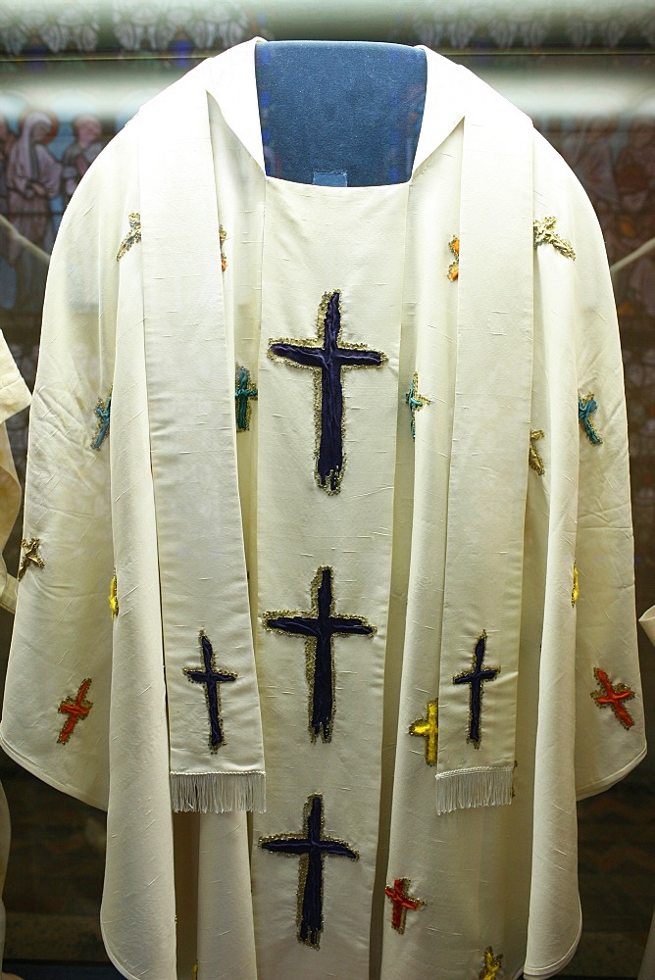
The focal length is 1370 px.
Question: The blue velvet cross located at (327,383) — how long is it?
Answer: 0.27 m

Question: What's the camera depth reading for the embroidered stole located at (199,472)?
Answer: 1.81 m

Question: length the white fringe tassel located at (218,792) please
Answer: 0.13 m

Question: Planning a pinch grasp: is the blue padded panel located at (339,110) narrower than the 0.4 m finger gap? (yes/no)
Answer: yes

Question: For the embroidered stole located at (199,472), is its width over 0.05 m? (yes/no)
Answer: yes

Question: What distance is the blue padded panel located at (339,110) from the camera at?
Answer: 1.87 m

